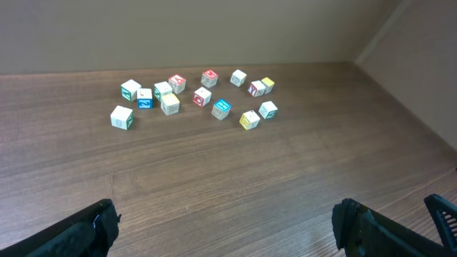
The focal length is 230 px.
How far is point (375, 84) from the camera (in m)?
0.885
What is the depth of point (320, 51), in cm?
83.6
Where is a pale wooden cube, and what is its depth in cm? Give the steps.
Pixel: (170, 102)
Opposite edges: (167, 95), (173, 113)
Size in the image = sqrt((173 - 167)^2 + (113 - 95)^2) = 19 px
Real size ≈ 4.1 cm
Distance from the camera = focal length * real size / size in the image = 230 * 4.1 / 19 = 49.6 cm
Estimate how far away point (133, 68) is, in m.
0.577
